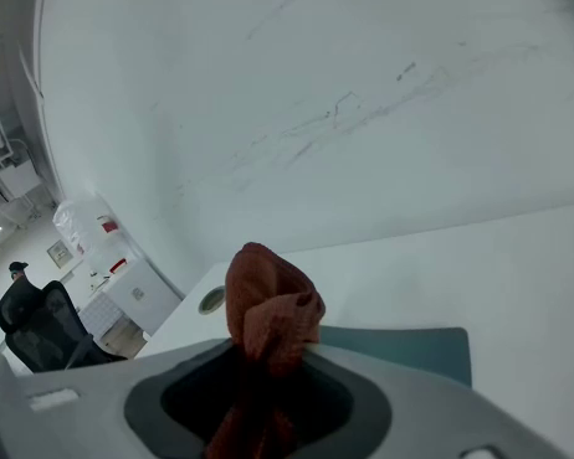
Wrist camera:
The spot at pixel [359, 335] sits 0.141m from the camera.
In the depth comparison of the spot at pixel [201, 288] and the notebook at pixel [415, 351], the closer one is the notebook at pixel [415, 351].
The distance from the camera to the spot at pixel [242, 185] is 0.320m.
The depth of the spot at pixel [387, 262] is 0.215m.
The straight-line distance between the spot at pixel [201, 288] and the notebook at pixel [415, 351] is 0.384m.
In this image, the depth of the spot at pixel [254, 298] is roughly 0.103m.
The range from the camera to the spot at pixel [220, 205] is 0.370m.
